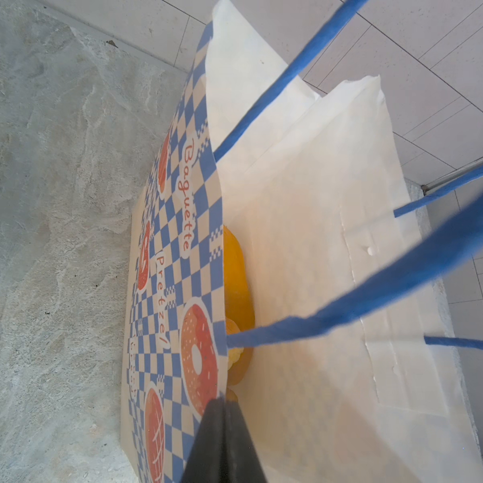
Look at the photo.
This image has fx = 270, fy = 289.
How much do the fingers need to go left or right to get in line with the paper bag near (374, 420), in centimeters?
right 12.4 cm

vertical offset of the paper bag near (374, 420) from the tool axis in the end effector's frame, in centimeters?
down 12.0 cm

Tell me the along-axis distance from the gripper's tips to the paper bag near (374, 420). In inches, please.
roughly 2.8 in

